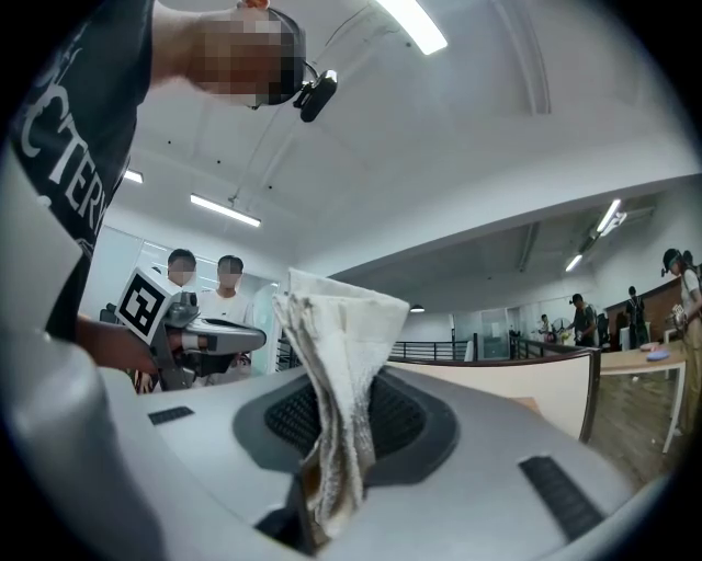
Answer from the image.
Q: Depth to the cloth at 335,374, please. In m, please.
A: 0.082 m
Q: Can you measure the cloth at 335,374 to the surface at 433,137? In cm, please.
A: 295.4 cm
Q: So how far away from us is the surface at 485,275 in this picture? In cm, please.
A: 431.9 cm
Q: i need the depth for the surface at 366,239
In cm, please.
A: 224.3 cm
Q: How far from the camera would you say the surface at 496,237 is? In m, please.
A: 2.837 m
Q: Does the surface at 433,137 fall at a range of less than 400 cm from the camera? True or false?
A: true
